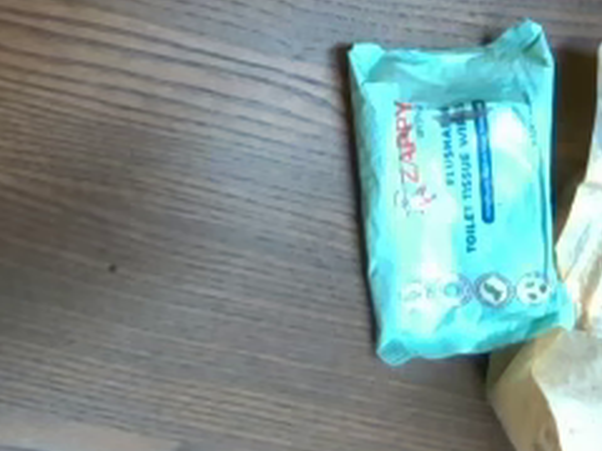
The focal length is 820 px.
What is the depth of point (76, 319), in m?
0.323
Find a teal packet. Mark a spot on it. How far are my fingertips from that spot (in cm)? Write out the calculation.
Where the fingertips would meet: pixel (207, 443), depth ≈ 9.5 cm
Teal packet: pixel (452, 106), depth ≈ 30.6 cm
Forward = object depth − fingertip depth = 30.6 − 9.5 = 21.1 cm
Right of the fingertips ≈ 9.0 cm
Down from the fingertips ≈ -5.2 cm
Straight-line distance = √(forward² + right² + down²) = √(21.1² + 9.0² + (-5.2)²) = 23.5 cm
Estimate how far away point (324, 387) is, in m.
0.337
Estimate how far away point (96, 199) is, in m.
0.320
